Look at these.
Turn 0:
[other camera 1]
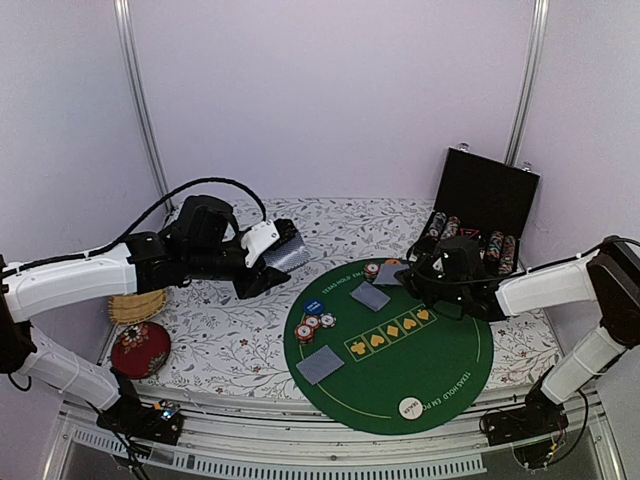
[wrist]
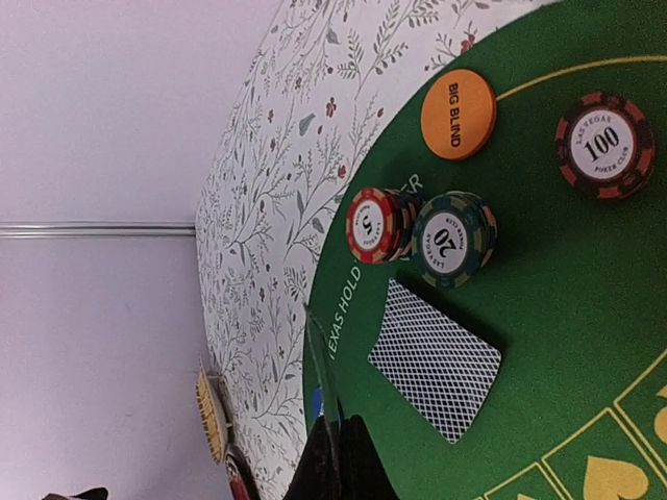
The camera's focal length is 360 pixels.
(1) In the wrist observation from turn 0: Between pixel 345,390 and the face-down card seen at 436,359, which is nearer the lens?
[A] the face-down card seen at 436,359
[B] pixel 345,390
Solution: A
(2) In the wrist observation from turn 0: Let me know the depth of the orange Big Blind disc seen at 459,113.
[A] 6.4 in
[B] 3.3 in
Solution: A
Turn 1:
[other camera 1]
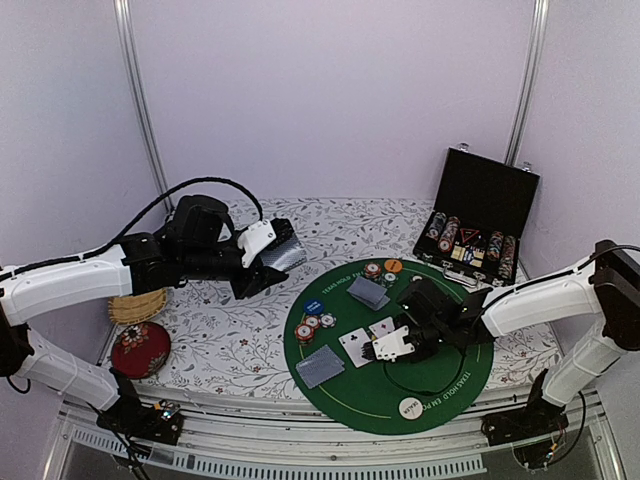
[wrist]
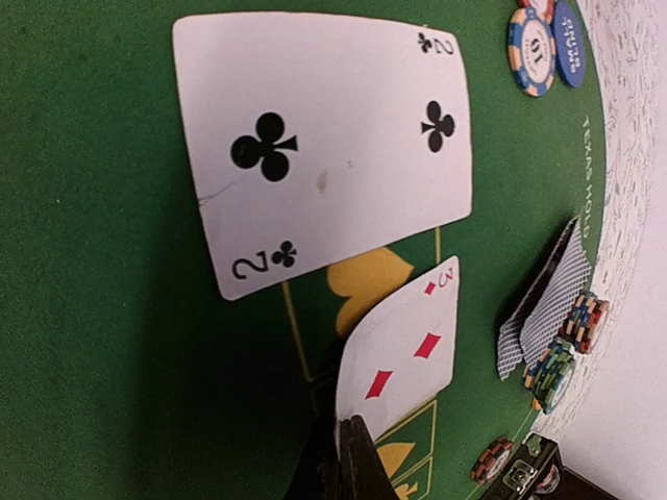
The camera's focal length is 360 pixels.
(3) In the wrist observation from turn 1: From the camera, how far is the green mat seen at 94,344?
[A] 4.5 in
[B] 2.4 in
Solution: B
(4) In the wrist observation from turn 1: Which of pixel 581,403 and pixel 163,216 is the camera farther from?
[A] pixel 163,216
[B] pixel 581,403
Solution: B
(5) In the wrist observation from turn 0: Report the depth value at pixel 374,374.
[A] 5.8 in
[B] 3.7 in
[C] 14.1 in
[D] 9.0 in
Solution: D
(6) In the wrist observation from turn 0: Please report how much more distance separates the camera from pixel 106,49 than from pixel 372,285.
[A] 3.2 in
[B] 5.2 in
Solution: B
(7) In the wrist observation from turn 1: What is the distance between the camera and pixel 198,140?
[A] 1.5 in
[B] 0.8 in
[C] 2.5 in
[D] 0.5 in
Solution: C
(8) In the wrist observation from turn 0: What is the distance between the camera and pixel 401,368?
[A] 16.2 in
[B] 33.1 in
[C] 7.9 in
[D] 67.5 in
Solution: C
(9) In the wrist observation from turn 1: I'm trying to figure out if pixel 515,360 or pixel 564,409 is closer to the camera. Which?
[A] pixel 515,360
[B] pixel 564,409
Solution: A
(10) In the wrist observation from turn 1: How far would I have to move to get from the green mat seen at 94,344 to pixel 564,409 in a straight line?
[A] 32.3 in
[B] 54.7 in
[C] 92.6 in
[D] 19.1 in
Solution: D
